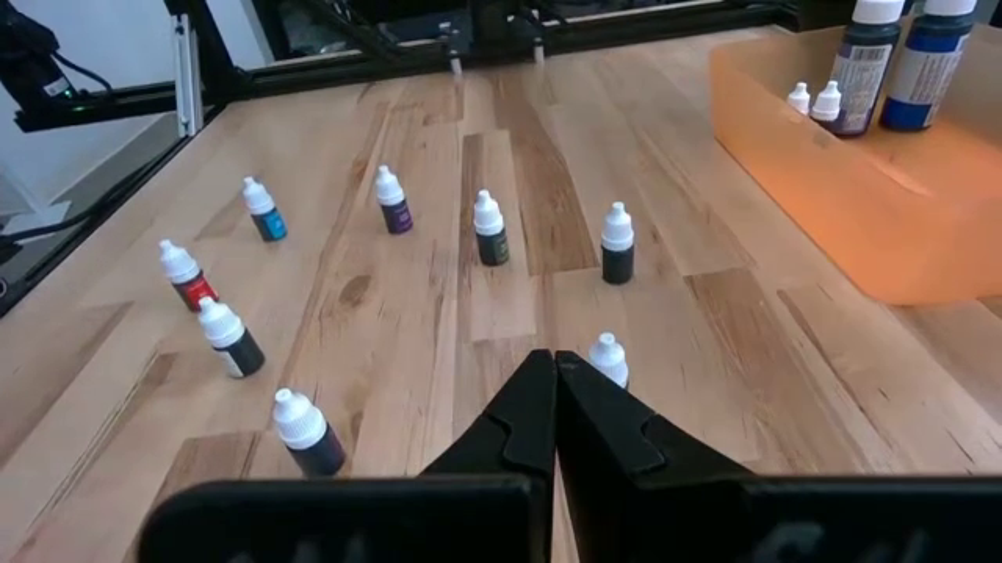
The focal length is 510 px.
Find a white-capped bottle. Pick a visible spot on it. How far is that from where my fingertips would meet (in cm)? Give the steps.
Where the fingertips would meet: at (551, 370), depth ≈ 10.9 cm
White-capped bottle: at (227, 335), depth ≈ 25.9 cm
Forward = object depth - fingertip depth = 25.9 - 10.9 = 15.0 cm
Right of the fingertips ≈ -15.1 cm
Down from the fingertips ≈ 0.8 cm
Total distance = sqrt(forward^2 + right^2 + down^2) = sqrt(15.0^2 + (-15.1)^2 + 0.8^2) = 21.3 cm
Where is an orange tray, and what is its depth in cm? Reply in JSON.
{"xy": [888, 194], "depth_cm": 23.5}
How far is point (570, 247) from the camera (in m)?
0.329
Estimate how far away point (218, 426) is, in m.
0.250
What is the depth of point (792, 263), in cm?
29.0
